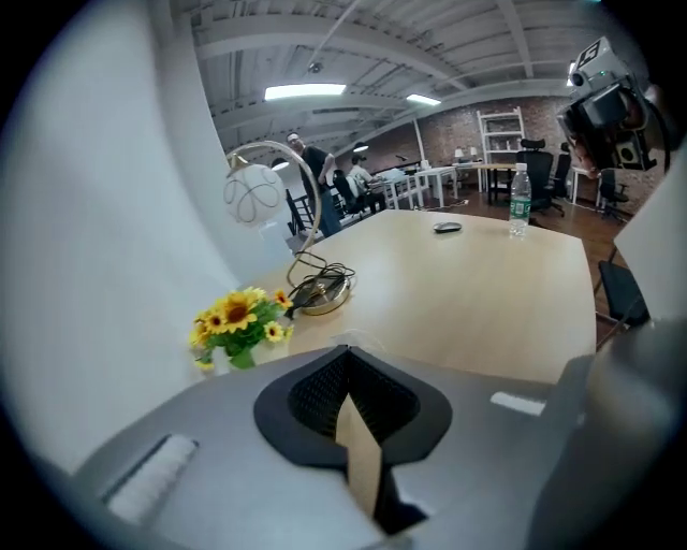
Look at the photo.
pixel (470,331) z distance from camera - 23 centimeters.
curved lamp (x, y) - (254,197)
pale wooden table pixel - (463,301)
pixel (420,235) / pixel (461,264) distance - 24 centimeters.
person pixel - (317,170)
